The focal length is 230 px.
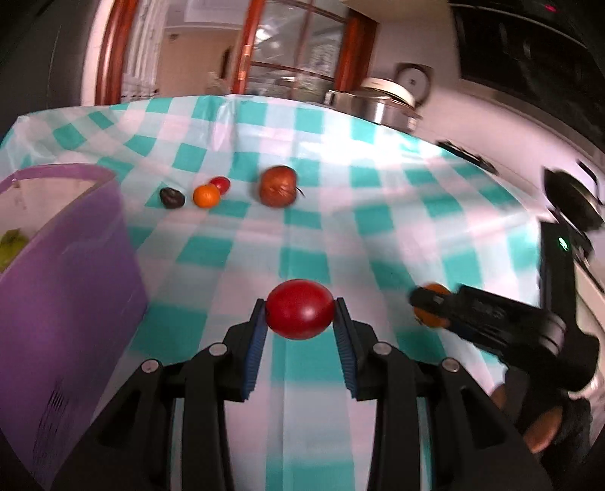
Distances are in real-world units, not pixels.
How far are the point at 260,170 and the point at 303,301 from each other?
1.114 ft

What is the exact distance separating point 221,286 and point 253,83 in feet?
4.525

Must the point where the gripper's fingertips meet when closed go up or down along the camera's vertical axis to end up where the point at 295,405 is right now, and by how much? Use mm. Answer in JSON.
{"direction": "down", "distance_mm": 71}

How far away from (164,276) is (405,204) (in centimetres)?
34.1

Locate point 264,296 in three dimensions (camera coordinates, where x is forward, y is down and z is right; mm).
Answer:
(213, 43, -34)

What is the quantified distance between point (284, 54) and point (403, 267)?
1465 mm

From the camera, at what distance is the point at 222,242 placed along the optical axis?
266mm

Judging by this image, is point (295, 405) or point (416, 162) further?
point (416, 162)

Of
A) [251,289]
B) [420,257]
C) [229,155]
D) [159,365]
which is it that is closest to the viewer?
[159,365]

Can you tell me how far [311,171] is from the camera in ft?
1.339

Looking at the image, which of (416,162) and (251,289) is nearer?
(251,289)

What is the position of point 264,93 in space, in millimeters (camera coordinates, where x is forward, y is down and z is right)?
(1192, -965, -232)

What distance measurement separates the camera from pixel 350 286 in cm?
24.6

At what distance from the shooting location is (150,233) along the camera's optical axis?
0.253 metres

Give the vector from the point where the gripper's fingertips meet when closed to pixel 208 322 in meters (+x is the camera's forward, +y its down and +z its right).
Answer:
(0.044, 0.025, -0.077)

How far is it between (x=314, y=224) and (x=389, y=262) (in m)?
0.121

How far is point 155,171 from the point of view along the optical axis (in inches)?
13.20

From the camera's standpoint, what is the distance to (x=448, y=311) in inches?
5.69

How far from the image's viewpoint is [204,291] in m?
0.201

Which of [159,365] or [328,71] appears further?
[328,71]

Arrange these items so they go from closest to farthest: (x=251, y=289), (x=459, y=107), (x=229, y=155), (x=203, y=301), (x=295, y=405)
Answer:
(x=295, y=405), (x=203, y=301), (x=251, y=289), (x=229, y=155), (x=459, y=107)

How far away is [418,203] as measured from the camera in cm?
32.5

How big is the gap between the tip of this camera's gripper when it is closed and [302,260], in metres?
0.139

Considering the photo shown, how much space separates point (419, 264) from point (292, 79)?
1.443 metres

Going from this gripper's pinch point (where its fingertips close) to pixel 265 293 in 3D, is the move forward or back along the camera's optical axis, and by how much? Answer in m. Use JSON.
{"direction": "forward", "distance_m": 0.085}

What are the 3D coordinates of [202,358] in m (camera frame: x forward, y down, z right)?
(0.071, 0.038, -0.035)

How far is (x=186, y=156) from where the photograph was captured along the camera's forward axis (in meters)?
0.375
